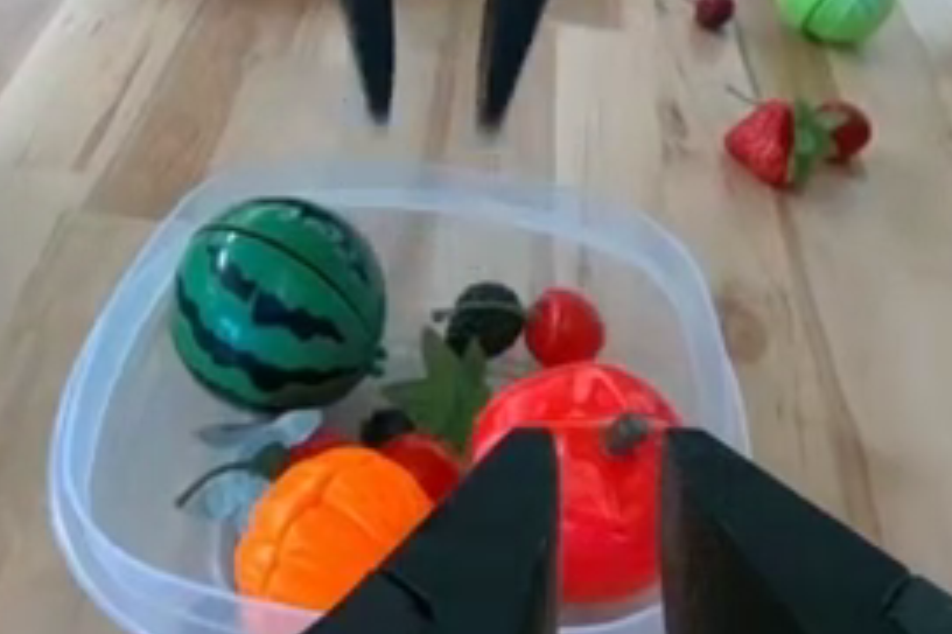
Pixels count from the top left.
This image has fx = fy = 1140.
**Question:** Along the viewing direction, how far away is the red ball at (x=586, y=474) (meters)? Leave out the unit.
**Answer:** 0.271

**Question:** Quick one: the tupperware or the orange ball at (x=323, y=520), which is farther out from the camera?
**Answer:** tupperware

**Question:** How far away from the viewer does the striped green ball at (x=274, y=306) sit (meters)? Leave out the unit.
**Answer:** 0.313

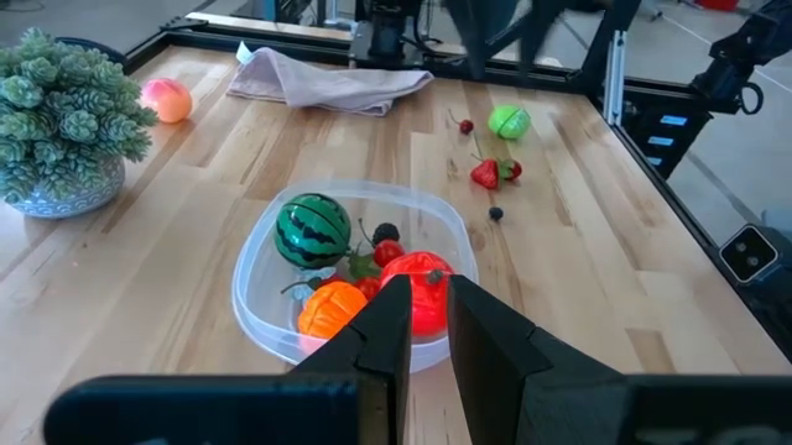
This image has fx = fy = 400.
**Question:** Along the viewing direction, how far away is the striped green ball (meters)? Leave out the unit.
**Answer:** 0.313

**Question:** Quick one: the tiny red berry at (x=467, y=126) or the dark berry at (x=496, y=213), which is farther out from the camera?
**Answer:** tiny red berry

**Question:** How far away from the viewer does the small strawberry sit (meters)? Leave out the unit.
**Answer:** 0.466

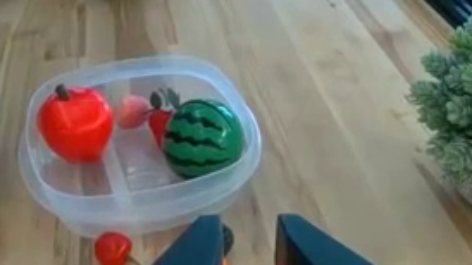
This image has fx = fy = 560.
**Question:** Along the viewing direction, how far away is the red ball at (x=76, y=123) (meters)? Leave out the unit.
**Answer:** 0.421

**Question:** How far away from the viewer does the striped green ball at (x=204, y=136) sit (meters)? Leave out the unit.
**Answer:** 0.395

